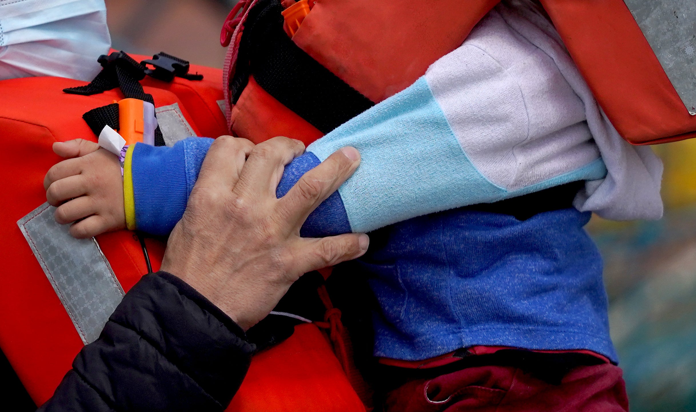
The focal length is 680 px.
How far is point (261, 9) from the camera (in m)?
0.479
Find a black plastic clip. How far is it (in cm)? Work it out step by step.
Location: (168, 67)
Endpoints: (141, 62), (202, 75)
Size in pixels = sqrt((202 - 141)**2 + (75 - 62)**2) = 62 px
True size ~ 5.0 cm
Depth = focal length * true size / size in pixels = 680 * 5.0 / 62 = 54.8 cm
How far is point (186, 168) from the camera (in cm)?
44.3
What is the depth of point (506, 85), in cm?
41.4
